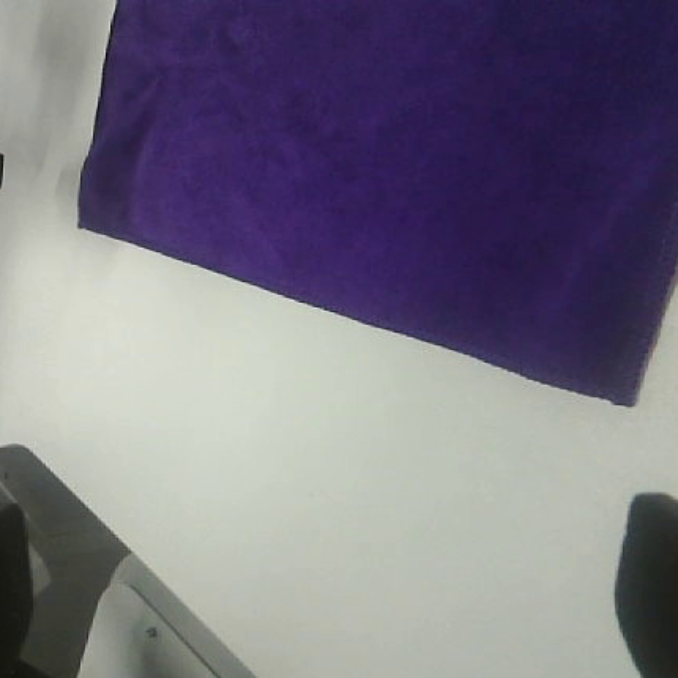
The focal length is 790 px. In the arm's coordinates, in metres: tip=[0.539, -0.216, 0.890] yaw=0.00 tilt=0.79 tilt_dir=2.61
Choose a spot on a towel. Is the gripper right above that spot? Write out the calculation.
Towel: pixel (431, 158)
Going straight down, the gripper lands at: (624, 466)
Offset right in the picture ≈ -0.066 m
Offset up in the picture ≈ 0.098 m
Picture right, in the arm's axes = (cos(yaw), sin(yaw)) = (cos(0.00), sin(0.00)) = (1.000, 0.000)
Picture up, in the arm's axes = (-sin(yaw), cos(yaw)) = (0.000, 1.000)
Move = offset right × picture right + offset up × picture up = -0.066 × (1.000, 0.000) + 0.098 × (0.000, 1.000) = (-0.066, 0.098) m
Goal = tip + move = (0.539, -0.216) + (-0.066, 0.098) = (0.473, -0.118) m
Length of the move = √((-0.066)² + 0.098²) = 0.118 m
Lined up (within 0.02 m)? 0.118 ≥ 0.02, so no
